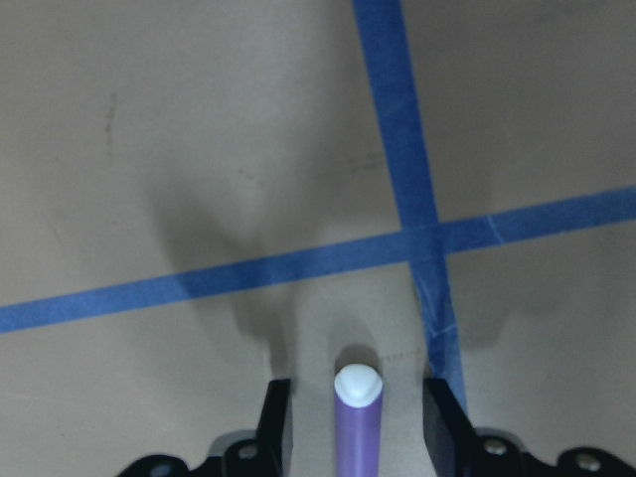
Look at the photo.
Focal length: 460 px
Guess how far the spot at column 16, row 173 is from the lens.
Close to 12.5 centimetres.
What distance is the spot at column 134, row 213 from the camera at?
Roughly 12.9 centimetres.
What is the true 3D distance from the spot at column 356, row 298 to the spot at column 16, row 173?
10.1 centimetres or so.
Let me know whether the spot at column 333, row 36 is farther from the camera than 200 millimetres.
nope
